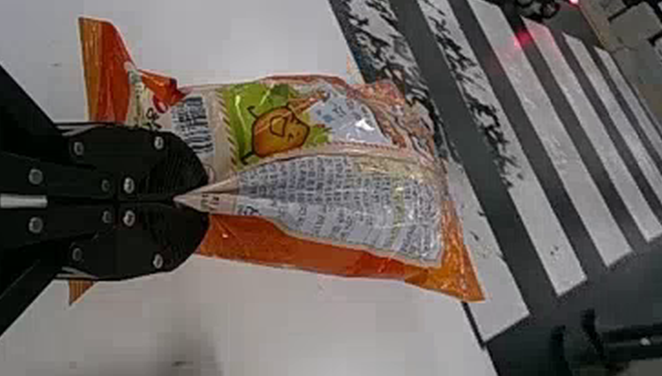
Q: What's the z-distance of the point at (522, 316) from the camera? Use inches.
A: 70.0 in
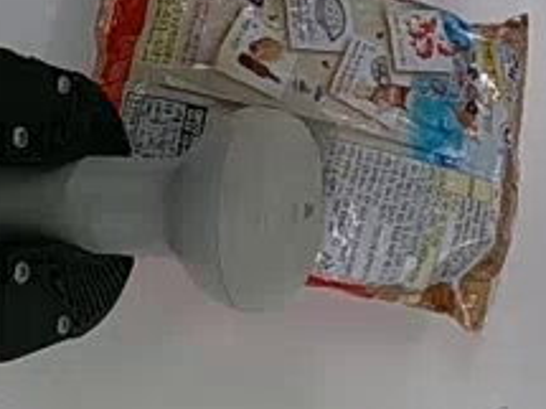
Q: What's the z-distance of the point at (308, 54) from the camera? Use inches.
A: 9.7 in
